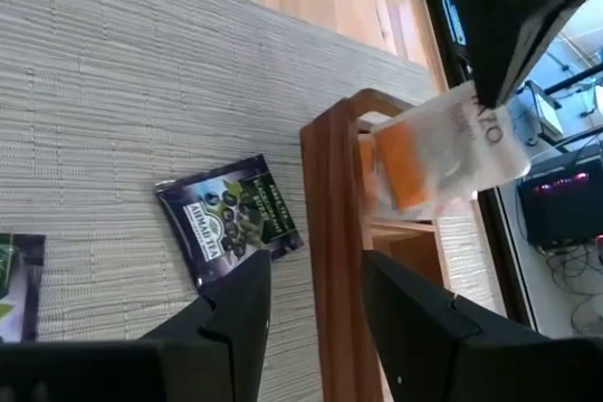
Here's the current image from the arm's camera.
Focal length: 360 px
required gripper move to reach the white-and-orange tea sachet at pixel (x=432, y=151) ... Right: 0.080 m; up: 0.006 m; forward: 0.131 m
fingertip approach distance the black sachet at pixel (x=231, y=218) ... 0.103 m
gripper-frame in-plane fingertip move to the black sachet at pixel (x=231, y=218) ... Left: 0.045 m; down: 0.028 m
